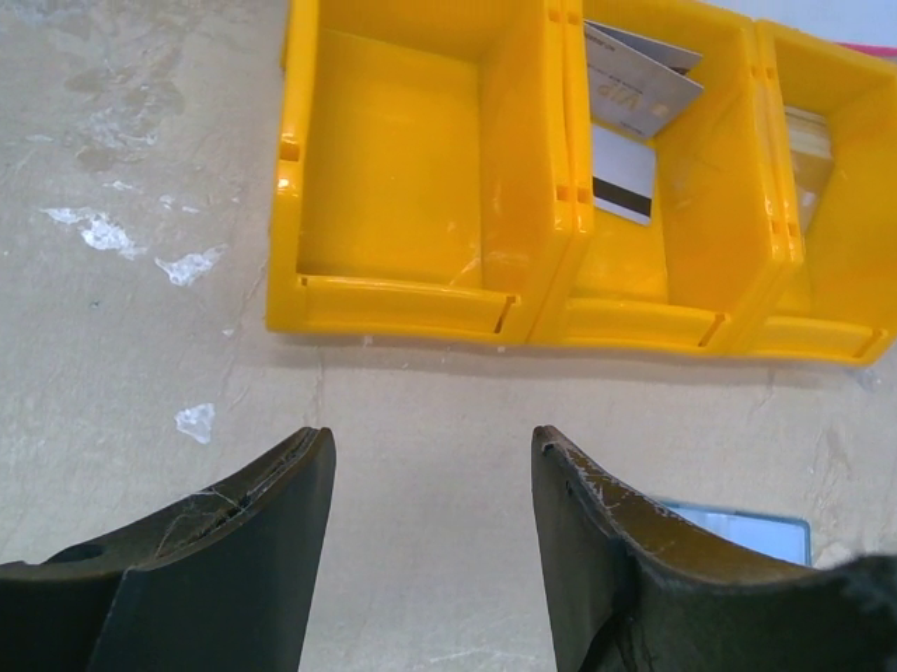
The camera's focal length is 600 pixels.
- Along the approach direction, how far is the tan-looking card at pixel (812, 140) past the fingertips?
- 27.0 cm
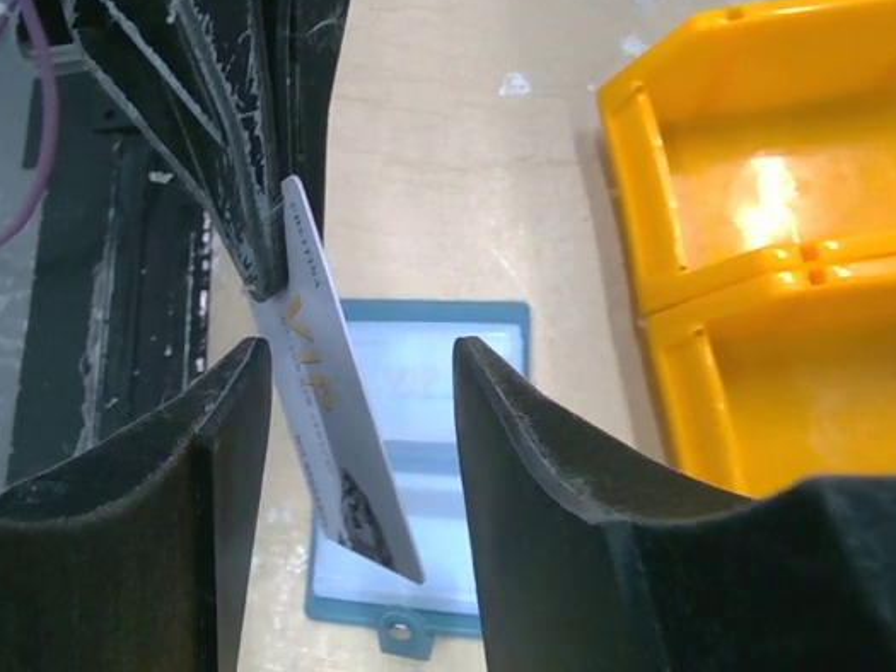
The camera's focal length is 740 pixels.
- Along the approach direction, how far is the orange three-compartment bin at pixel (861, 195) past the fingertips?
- 17.3 cm
